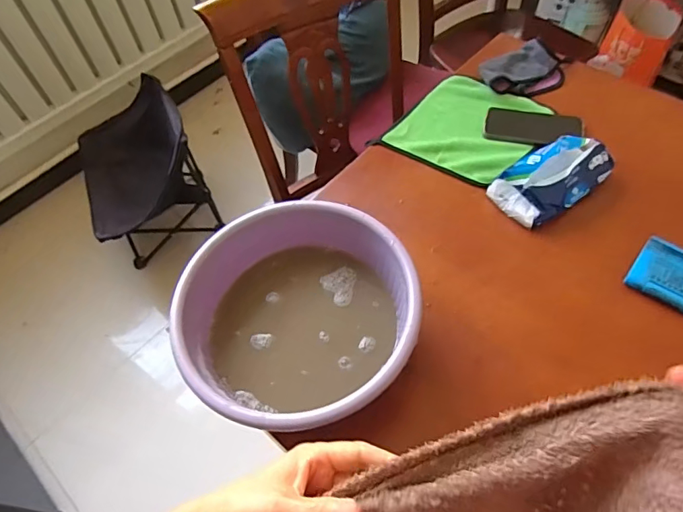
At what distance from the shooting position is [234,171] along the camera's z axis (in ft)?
6.504

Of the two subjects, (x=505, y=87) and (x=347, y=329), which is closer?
(x=347, y=329)

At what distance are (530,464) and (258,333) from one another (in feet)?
1.376

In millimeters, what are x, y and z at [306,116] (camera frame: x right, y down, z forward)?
(-77, -308, 1068)

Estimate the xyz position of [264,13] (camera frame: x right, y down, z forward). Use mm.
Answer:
(-141, -443, 885)

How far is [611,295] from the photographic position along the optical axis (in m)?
0.656

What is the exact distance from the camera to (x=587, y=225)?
2.345 ft

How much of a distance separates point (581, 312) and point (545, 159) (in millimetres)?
232

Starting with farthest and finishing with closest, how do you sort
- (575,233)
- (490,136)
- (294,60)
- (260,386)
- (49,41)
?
(49,41), (294,60), (490,136), (575,233), (260,386)

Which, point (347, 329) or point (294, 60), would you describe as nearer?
point (347, 329)

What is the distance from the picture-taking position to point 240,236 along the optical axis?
653mm

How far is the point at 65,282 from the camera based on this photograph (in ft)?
5.273

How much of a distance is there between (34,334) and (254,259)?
1.245 metres

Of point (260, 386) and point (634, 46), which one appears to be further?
point (634, 46)

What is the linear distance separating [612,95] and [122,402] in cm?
160.5

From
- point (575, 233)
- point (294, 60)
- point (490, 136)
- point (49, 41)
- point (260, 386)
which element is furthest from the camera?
point (49, 41)

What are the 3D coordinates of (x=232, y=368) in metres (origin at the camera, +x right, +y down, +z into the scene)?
(-0.139, 0.143, 0.619)

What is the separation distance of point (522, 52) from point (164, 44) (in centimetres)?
138.3

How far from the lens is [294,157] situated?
62.16 inches

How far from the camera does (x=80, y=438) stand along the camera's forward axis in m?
1.505

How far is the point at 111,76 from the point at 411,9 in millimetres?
1068

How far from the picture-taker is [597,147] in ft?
2.417

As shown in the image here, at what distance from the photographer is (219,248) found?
2.113ft
